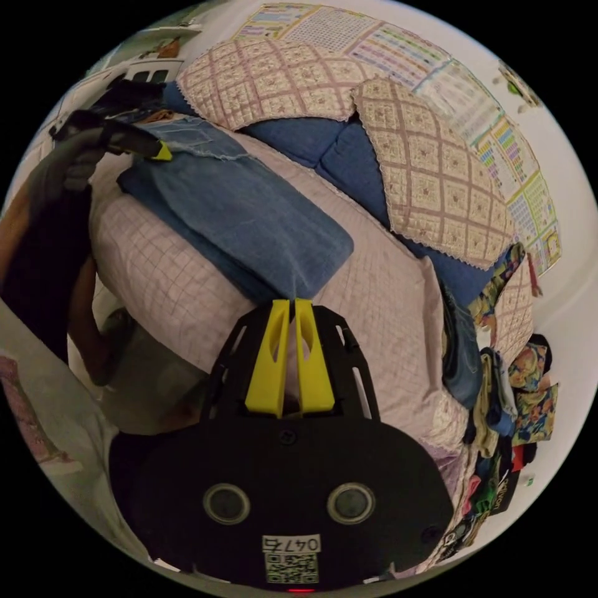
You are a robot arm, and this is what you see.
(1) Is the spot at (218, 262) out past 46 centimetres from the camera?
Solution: no
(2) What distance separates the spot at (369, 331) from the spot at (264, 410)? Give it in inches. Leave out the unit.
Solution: 10.4
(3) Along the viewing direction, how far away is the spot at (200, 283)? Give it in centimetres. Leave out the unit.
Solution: 19.2
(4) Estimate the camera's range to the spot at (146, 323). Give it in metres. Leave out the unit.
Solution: 0.208
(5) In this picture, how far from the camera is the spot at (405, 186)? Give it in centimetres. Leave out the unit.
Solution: 46.9
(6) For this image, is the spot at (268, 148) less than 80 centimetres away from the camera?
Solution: yes
